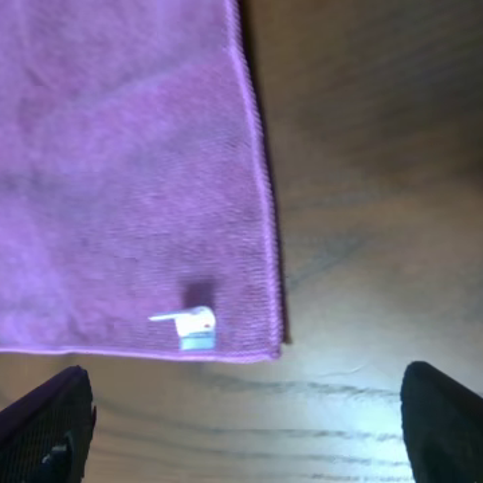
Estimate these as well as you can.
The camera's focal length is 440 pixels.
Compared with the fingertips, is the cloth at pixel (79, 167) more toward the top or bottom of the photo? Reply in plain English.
The cloth at pixel (79, 167) is nearer the top of the photo than the fingertips.
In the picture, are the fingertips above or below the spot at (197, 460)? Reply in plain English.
In the picture, the fingertips are above the spot at (197, 460).
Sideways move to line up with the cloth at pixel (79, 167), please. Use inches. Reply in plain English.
The lateral move that lines the hand up with the cloth at pixel (79, 167) is 4 inches to the left.
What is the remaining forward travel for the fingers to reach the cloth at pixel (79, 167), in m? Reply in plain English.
In the pointing direction, the distance still to close between the jaws and the cloth at pixel (79, 167) is 0.17 metres.
